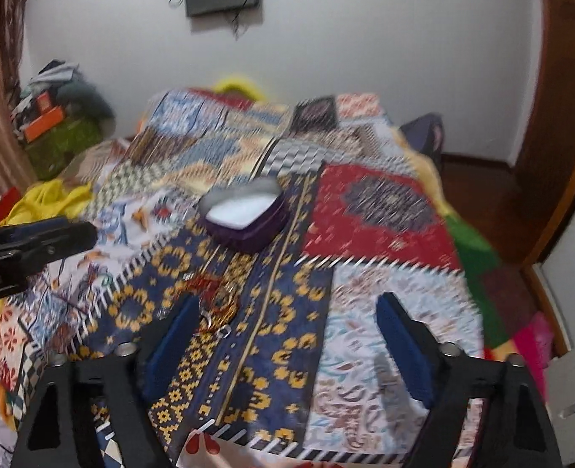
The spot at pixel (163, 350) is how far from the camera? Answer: 71 mm.
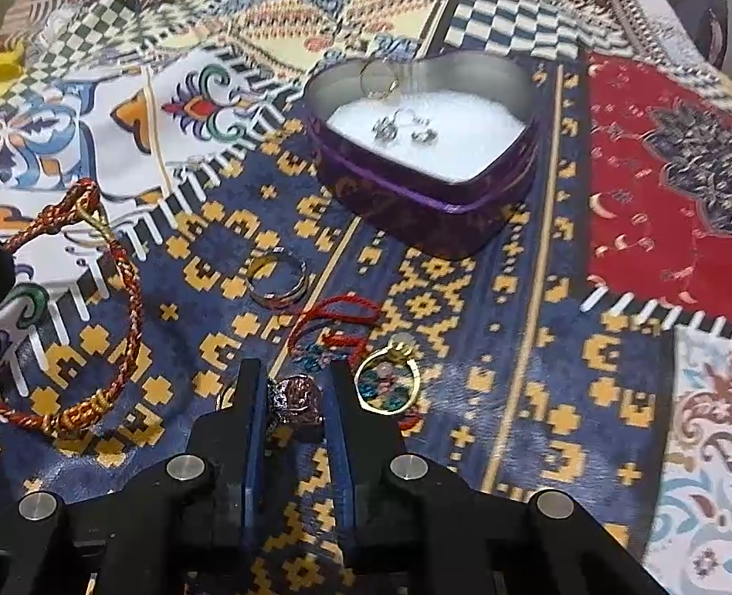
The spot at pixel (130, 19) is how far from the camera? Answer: 394 mm.
